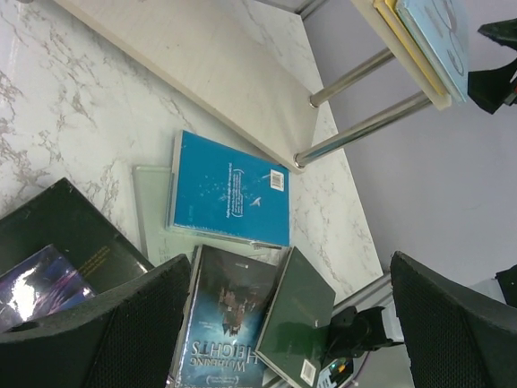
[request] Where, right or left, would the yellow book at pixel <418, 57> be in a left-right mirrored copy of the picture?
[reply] left
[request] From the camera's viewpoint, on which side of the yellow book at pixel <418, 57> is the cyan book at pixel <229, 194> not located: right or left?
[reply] right
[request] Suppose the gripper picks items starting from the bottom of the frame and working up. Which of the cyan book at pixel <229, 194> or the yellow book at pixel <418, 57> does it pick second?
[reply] the yellow book
